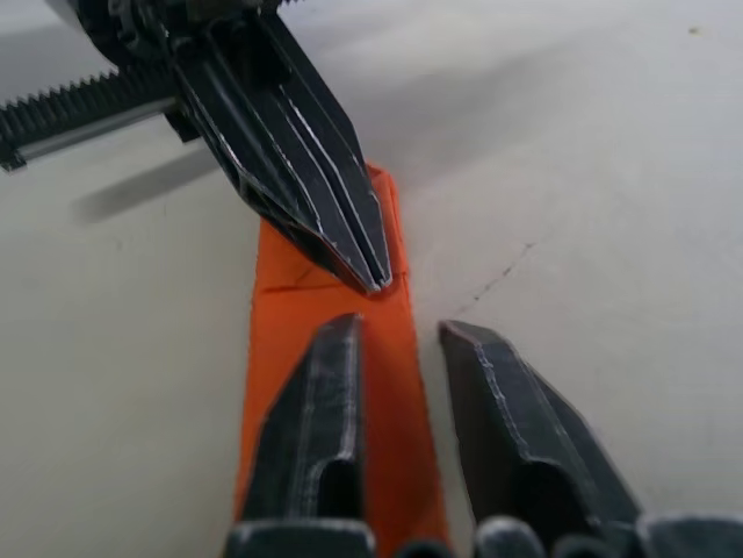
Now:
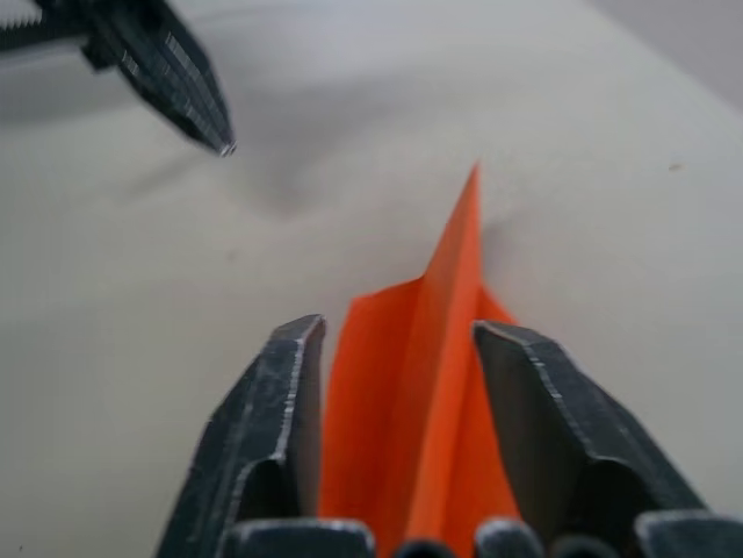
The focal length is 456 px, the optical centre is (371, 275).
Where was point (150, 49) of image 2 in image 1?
moved
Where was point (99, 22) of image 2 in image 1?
moved
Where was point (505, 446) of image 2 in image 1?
on the gripper
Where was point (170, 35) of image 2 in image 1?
moved
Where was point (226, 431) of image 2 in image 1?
on the gripper
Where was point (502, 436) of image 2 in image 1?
on the gripper
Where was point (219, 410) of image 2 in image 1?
on the gripper
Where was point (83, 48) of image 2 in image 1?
moved
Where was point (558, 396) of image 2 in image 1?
on the gripper
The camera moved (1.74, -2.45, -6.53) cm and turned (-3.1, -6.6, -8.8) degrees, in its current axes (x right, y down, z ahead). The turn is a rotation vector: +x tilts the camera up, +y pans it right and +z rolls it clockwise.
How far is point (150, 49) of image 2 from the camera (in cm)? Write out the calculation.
Match in image 1: it moved, so can't triangulate
Estimated depth ≈ 17.2 cm
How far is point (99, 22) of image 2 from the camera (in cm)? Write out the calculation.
Match in image 1: it moved, so can't triangulate
Estimated depth ≈ 17.1 cm
